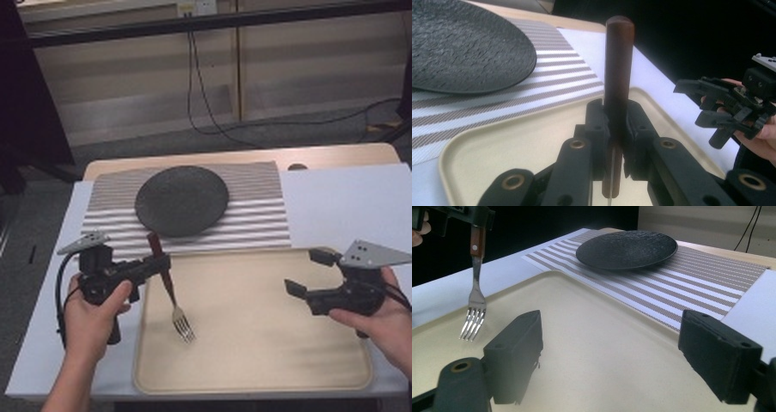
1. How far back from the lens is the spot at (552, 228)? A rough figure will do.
Roughly 810 mm
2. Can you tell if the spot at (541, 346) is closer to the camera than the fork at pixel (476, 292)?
Yes
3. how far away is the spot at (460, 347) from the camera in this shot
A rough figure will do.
Roughly 241 mm
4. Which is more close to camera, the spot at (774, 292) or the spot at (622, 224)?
The spot at (774, 292)
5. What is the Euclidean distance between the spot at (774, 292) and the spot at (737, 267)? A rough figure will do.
Roughly 75 mm
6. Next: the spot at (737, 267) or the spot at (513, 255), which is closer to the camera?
The spot at (737, 267)
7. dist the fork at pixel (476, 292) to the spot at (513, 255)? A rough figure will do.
Roughly 277 mm
